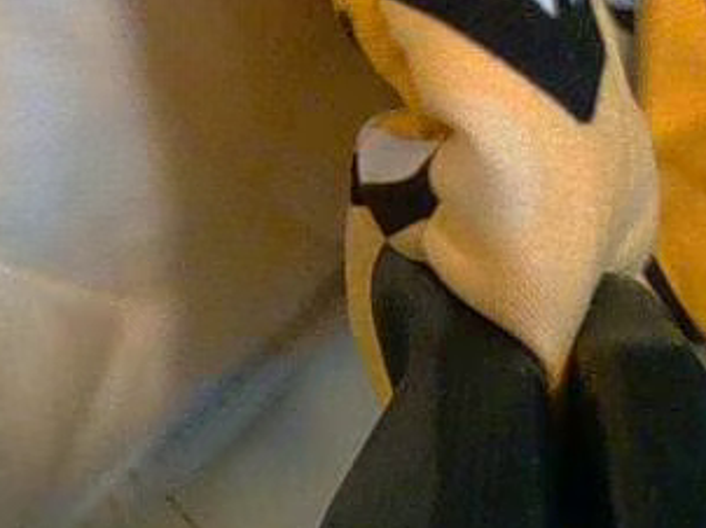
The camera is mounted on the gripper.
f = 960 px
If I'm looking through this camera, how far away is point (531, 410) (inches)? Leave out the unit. 2.7
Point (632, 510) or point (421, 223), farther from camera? point (421, 223)
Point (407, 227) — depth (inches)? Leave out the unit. 3.5
